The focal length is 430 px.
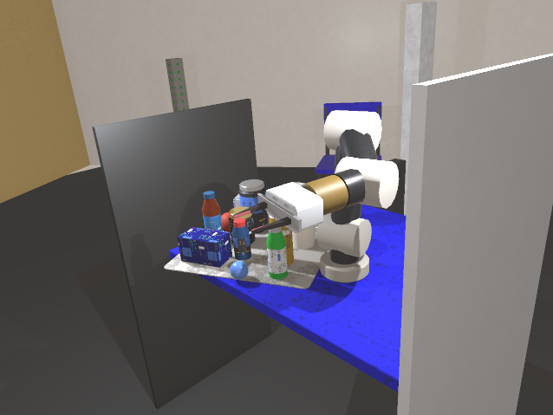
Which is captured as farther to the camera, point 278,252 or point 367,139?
point 278,252

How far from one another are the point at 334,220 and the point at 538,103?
44.4 centimetres

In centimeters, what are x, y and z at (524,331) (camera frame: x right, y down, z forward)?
(62.8, 31.3, 108.8)

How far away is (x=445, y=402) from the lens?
789 millimetres

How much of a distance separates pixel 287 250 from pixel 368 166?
334 millimetres

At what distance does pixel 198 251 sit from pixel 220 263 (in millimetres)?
63

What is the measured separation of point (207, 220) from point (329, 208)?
0.495m

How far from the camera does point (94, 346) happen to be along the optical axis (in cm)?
207.4

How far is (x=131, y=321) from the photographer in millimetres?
2245

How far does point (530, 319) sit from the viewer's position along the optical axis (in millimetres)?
1104

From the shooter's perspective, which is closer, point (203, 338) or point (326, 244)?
point (326, 244)

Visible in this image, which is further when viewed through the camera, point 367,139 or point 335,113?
point 335,113

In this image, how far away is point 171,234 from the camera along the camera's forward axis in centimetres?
155.2

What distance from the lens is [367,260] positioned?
984 millimetres

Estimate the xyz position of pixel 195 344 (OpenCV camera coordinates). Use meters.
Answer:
(-0.329, 0.556, 1.748)

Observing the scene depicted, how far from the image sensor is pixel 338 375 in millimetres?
1790

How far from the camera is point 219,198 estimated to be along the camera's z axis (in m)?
1.668
